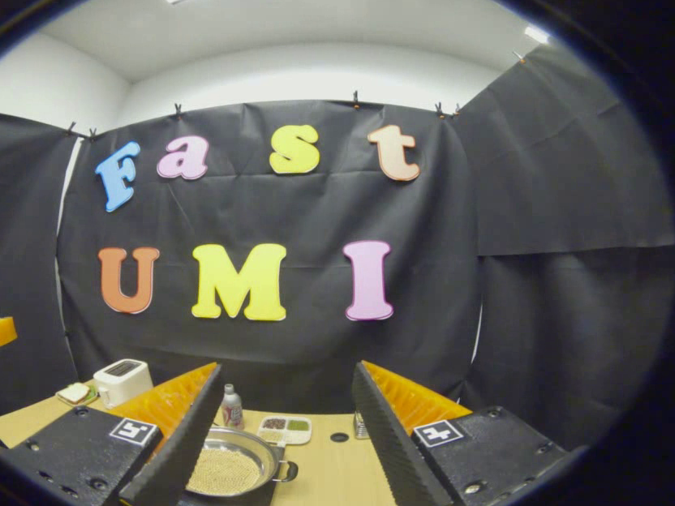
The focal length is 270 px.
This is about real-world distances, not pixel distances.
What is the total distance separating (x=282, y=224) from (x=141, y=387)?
2.774 ft

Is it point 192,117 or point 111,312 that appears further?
point 192,117

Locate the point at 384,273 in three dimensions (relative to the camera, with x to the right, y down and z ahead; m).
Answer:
(0.158, 0.077, 0.872)

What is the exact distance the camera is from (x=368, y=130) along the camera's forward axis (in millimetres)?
994

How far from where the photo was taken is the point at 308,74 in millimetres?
1103

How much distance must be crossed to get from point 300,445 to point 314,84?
167.6cm

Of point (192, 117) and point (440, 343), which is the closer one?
point (440, 343)

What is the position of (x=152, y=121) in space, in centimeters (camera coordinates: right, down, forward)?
(-89.6, -81.1, 93.6)

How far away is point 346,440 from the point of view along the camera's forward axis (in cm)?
56.7

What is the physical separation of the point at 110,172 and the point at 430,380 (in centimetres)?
177.0

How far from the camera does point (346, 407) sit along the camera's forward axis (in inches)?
32.29

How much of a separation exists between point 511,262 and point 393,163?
590 millimetres

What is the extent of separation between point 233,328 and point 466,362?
2.879 ft

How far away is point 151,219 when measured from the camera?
85.3 cm

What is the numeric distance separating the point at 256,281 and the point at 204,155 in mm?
646

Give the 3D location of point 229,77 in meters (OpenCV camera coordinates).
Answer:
(-0.546, -1.177, 1.089)

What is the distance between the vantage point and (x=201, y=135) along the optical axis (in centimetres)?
94.5

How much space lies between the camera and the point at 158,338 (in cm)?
77.5

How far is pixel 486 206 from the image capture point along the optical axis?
0.83 meters

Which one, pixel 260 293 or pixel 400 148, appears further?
pixel 400 148

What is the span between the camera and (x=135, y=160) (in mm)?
898
